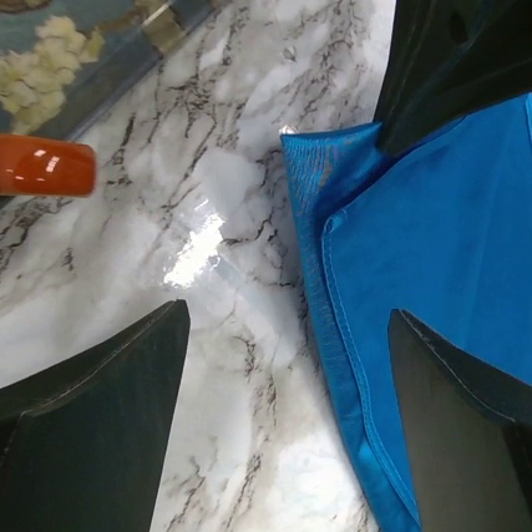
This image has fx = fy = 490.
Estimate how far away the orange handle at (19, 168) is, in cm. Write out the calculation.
True span ≈ 1.4 cm
Edges: (17, 195), (23, 136)
Span in pixels = √((23 − 17)² + (195 − 136)²) = 59 px
Distance from the camera = focal length × true span / span in pixels = 490 × 1.4 / 59 = 11.6 cm
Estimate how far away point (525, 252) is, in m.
0.339
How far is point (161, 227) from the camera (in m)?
0.190
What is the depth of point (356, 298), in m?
0.243
